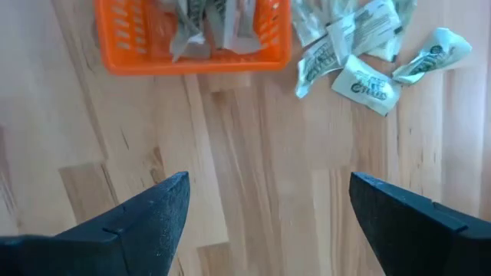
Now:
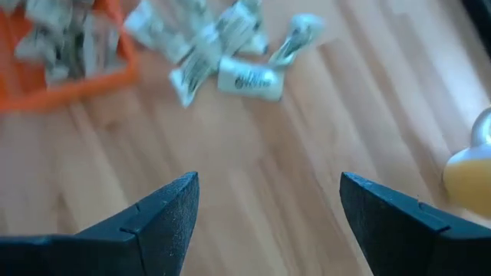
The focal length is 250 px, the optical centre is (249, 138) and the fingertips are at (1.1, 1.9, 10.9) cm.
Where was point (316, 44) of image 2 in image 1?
[448, 67]
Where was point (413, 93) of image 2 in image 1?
out of view
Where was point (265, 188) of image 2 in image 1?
[338, 192]
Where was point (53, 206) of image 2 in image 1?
[148, 156]
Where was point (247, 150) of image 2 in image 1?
[336, 154]
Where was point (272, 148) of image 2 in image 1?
[359, 159]
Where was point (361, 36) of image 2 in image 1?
out of view
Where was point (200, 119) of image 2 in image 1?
[305, 113]
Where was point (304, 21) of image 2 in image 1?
[450, 42]
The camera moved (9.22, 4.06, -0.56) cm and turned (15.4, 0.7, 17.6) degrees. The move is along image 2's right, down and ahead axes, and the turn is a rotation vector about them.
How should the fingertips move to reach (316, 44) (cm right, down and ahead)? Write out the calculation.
Match in image 1: (448, 67)
Lens distortion: small
With the camera's turn undone = (448, 67) rotated by (-15.4, -0.7, -17.6) degrees = (412, 84)
Disparity in x = 412 - 316 = 96 px
Pixels from centre = 412 - 249 = 163 px
Depth = (focal length * move right - pixels from centre * move ahead) / disparity = (250 * 9.22 - 163 * (-0.56)) / 96 = (2305 - (-91.28)) / 96 = 2396.28 / 96 = 25.0 cm
Right of the camera = (x - centre x) * depth / focal length = (316 - 249) * 25.0 / 250 = 6.7 cm
Down from the camera = (y - centre y) * depth / focal length = (44 - 138) * 25.0 / 250 = -9.4 cm
Offset = (right, down, depth) - fingertips = (6.7, -9.4, 25.0) - (1.1, 1.9, 10.9) = (5.6, -11.3, 14.1) cm
Between the fingers? no
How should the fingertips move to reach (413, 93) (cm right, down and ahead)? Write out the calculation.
Match in image 1: out of view, so can't triangulate
Depth by eye: about 26.3 cm
Right of the camera: about 17.5 cm
Down from the camera: about -4.9 cm
Offset = (right, down, depth) - fingertips = (17.5, -4.9, 26.3) - (1.1, 1.9, 10.9) = (16.4, -6.8, 15.4) cm
Between the fingers? no
